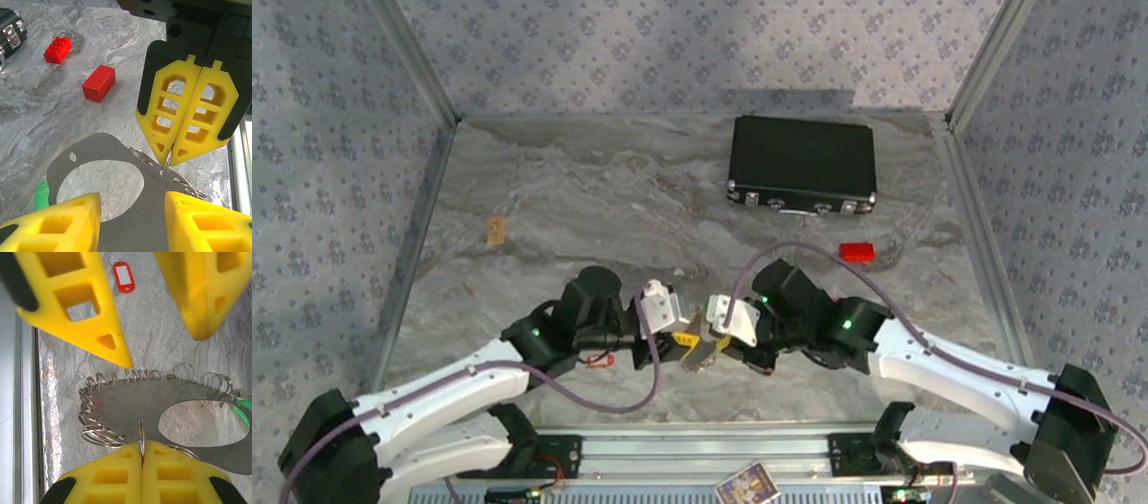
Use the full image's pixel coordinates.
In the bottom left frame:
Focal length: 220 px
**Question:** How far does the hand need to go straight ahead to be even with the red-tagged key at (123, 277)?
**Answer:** Approx. 23.8 centimeters.

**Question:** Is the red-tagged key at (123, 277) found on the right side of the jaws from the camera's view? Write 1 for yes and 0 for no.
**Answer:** 0

